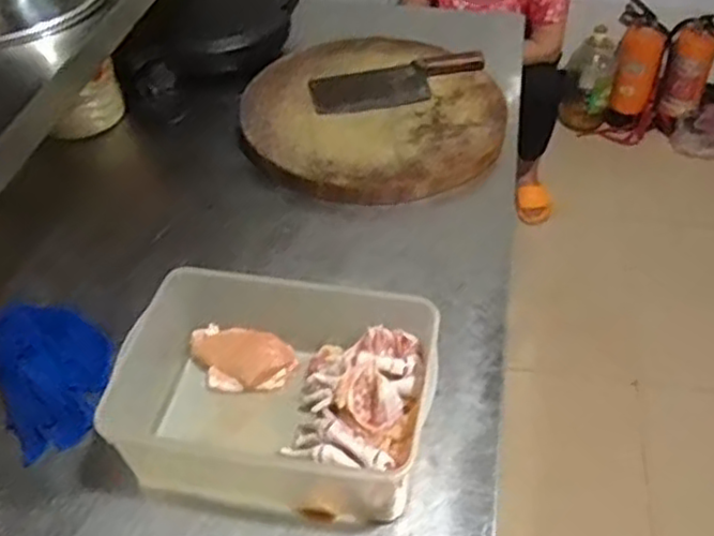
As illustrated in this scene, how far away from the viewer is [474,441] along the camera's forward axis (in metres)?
0.792

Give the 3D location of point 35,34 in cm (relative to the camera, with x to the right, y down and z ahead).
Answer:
(-38.7, -28.1, 90.6)

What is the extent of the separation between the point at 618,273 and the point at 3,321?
5.088ft

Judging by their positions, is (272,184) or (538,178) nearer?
(272,184)

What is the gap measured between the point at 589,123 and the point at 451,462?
6.449ft

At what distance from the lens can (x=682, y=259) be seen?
1.968 m

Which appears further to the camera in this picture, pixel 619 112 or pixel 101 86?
pixel 619 112

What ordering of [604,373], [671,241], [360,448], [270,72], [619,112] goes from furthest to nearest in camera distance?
1. [619,112]
2. [671,241]
3. [604,373]
4. [270,72]
5. [360,448]

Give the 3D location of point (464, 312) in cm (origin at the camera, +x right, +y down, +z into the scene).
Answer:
(13.3, 5.5, 90.5)

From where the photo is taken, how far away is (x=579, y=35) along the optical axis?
7.683ft

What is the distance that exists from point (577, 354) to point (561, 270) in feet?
0.883

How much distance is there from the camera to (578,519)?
5.202 ft

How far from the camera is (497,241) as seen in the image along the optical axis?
3.485 feet

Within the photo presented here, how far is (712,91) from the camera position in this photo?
2.418 metres

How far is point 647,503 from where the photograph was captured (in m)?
1.602

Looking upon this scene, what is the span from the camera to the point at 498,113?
1.137m

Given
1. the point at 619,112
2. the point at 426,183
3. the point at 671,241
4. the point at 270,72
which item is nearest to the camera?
the point at 426,183

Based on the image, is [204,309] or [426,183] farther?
[426,183]

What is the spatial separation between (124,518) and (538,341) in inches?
48.50

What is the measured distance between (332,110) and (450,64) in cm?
22.4

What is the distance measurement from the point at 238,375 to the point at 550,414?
105.3cm

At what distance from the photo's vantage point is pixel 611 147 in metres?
2.379

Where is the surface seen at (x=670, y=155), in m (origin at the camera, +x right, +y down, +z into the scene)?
(1.019, -0.363, 2.329)
